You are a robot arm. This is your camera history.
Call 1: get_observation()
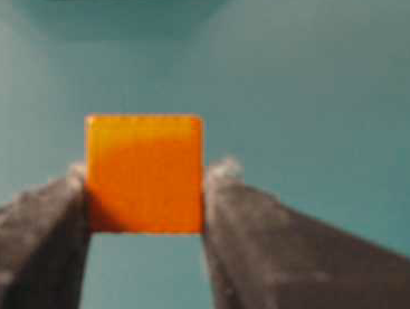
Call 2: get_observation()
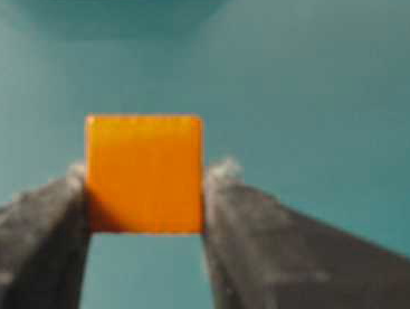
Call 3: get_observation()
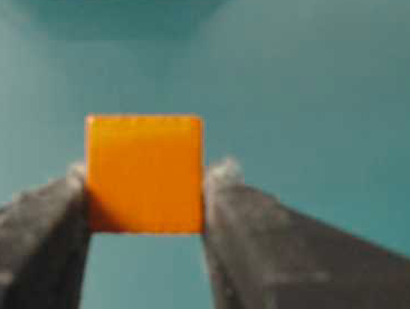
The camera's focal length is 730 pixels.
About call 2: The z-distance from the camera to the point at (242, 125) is 0.302 metres.
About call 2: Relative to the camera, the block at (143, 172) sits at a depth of 0.145 metres.
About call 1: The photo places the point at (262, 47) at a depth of 0.317 metres.
